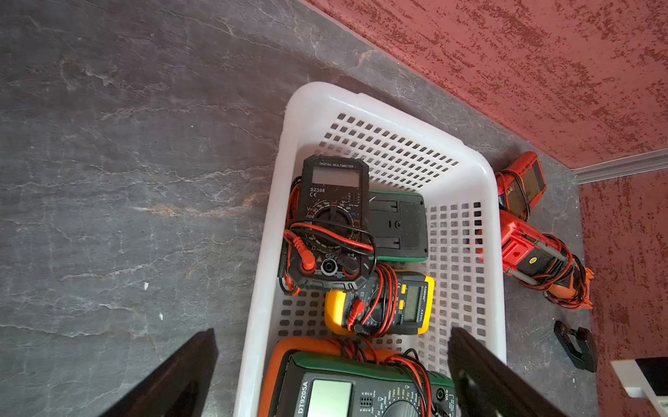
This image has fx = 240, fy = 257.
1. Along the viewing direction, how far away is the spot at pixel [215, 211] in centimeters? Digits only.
24.4
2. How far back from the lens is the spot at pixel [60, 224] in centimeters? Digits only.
19.1
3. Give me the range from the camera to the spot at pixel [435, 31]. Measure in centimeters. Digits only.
37.3
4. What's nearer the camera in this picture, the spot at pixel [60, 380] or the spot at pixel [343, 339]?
spot at pixel [60, 380]
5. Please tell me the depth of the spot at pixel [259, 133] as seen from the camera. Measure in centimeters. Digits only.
27.6
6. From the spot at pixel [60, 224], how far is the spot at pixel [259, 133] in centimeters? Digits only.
18.6
